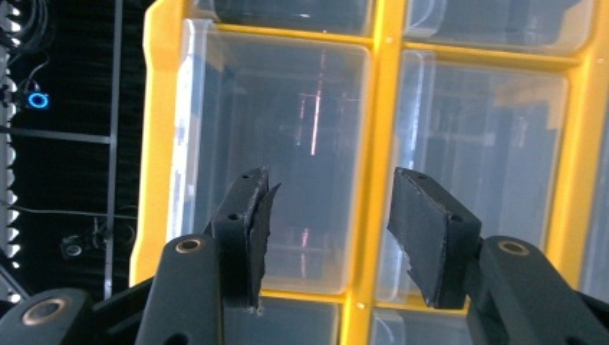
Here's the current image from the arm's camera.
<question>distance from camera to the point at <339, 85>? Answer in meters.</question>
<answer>~0.150 m</answer>
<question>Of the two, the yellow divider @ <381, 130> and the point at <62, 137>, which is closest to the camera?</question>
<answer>the yellow divider @ <381, 130></answer>
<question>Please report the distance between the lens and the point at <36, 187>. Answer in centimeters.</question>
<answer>~199.1 cm</answer>
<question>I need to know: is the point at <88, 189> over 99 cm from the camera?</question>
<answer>yes</answer>
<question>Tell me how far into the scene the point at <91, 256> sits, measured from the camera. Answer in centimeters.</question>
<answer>~196.5 cm</answer>
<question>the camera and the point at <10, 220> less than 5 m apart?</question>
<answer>yes</answer>
